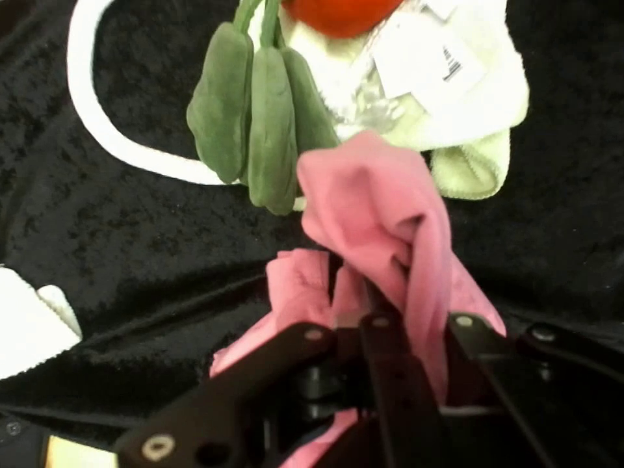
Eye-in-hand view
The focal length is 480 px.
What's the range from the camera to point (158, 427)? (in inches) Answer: approximately 3.5 inches
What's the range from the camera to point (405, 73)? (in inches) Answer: approximately 9.2 inches
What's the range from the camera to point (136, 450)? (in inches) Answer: approximately 3.2 inches
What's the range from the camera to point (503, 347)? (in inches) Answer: approximately 4.5 inches
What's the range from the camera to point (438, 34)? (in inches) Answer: approximately 9.0 inches
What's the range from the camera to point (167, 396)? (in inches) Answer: approximately 12.2 inches
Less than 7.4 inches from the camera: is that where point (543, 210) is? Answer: no
